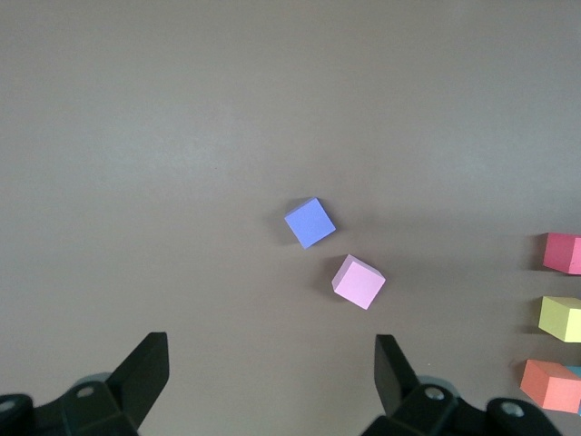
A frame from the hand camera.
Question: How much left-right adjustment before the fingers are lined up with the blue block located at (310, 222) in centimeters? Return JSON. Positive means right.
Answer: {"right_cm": 3.6}

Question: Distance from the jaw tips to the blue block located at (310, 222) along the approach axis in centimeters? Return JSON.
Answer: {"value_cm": 40.1}

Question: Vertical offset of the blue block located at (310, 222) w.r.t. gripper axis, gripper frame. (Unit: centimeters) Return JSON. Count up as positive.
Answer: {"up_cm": 2.6}

